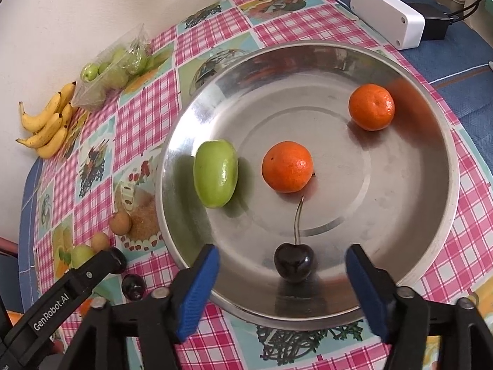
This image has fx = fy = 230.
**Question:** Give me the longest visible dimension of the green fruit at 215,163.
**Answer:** 51 mm

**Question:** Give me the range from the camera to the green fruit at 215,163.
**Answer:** 161 mm

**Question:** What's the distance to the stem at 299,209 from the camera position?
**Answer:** 170 mm

